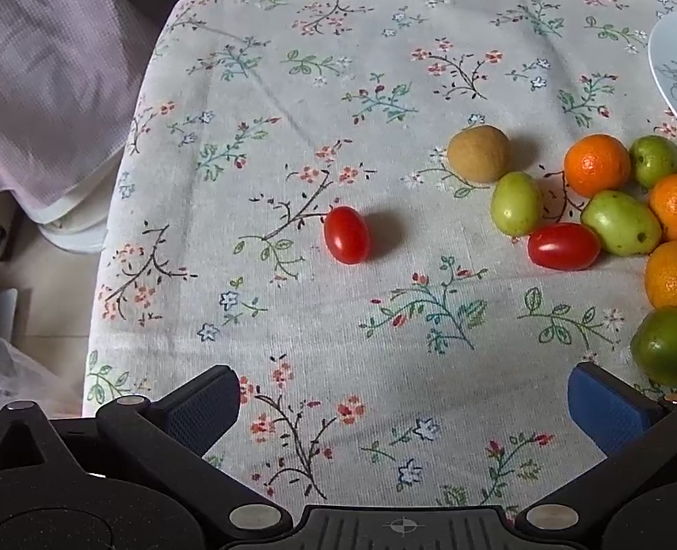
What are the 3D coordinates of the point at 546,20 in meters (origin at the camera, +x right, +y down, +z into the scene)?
(0.134, -0.169, 0.284)

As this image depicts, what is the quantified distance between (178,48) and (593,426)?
1.121 feet

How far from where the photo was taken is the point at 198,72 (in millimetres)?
307

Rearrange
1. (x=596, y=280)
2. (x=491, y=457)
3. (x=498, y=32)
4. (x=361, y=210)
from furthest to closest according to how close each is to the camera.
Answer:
1. (x=498, y=32)
2. (x=361, y=210)
3. (x=596, y=280)
4. (x=491, y=457)

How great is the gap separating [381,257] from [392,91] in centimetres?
10.8

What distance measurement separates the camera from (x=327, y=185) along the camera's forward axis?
248 mm

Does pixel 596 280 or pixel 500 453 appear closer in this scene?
pixel 500 453

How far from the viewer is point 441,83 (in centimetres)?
27.1

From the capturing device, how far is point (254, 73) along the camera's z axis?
0.983 ft

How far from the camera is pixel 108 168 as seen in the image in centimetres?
55.5

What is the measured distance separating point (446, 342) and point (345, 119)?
137 mm

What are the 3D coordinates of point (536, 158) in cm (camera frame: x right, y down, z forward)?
(9.7, -5.8, 23.3)

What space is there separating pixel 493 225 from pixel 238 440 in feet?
0.476

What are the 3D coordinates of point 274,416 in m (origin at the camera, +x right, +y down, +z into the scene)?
(-0.026, 0.056, 0.196)

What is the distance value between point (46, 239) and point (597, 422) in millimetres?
805

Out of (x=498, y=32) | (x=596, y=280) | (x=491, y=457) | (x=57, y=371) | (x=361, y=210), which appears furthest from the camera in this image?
(x=57, y=371)

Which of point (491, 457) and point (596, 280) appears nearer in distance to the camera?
point (491, 457)

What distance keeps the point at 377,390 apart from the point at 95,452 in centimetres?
12.5

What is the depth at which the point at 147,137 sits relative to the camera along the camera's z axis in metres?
0.284

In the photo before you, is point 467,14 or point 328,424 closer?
point 328,424

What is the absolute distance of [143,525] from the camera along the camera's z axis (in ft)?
0.195

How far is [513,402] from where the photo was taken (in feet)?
0.599

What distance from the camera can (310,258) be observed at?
9.04 inches
